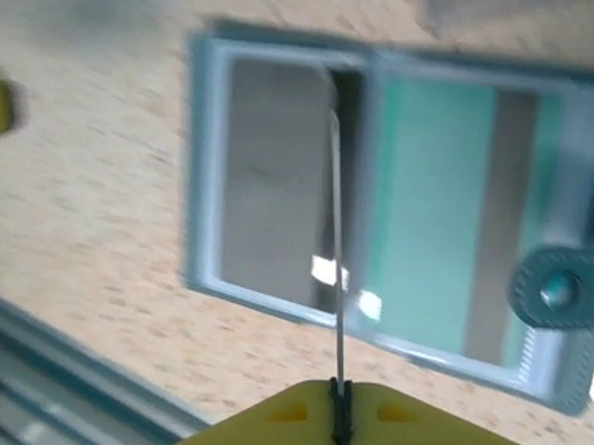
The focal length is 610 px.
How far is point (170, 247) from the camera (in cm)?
26.2
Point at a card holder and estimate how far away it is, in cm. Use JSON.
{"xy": [200, 186], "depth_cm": 23.6}
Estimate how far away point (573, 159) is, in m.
0.171
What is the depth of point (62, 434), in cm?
32.0
